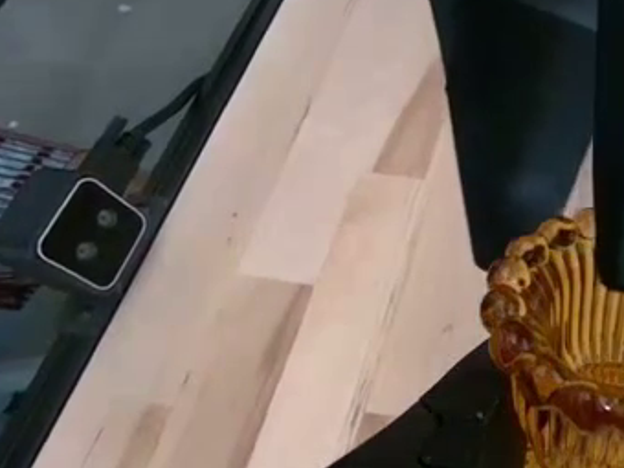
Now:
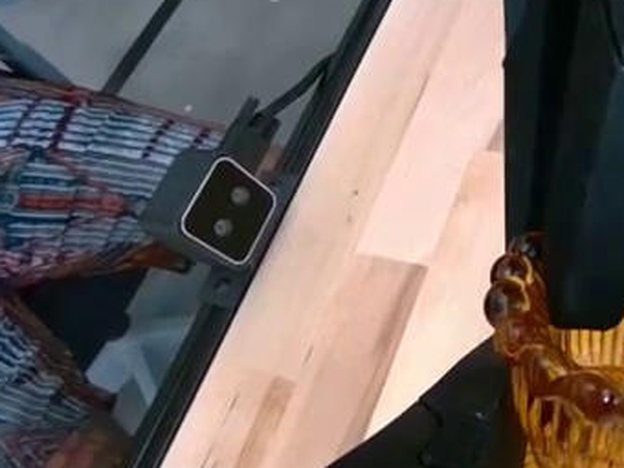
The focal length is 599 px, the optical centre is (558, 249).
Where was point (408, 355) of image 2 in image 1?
[295, 375]
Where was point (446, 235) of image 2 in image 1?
[333, 254]
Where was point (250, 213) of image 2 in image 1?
[117, 237]
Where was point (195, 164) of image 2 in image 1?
[54, 184]
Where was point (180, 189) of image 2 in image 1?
[36, 211]
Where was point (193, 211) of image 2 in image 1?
[51, 234]
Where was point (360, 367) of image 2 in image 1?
[244, 389]
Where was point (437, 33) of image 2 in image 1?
[319, 58]
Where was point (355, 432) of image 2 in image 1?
[240, 453]
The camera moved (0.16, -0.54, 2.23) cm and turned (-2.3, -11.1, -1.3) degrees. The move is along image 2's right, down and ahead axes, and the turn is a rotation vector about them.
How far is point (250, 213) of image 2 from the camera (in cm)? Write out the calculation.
Same point in image 1: (117, 237)
Lens distortion: too large to triangulate
Estimated depth ≈ 30.7 cm
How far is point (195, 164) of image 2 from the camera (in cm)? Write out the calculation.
Same point in image 1: (54, 184)
Lens distortion: too large to triangulate
Estimated depth ≈ 28.9 cm
